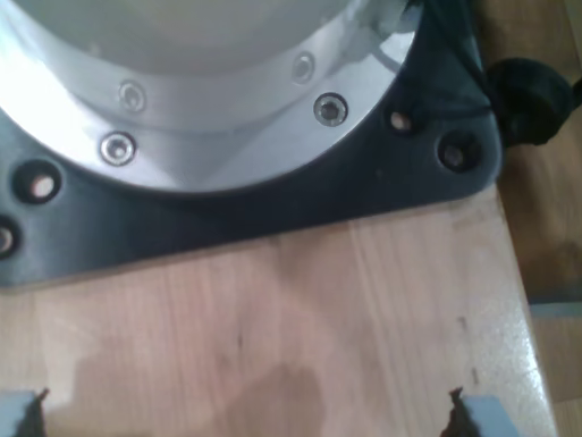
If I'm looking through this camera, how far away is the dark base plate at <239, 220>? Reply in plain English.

Somewhere near 18.2 cm.

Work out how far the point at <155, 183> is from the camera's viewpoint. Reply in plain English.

Approximately 17.0 cm.

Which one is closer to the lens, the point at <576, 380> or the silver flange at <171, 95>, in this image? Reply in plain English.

That's the silver flange at <171, 95>.

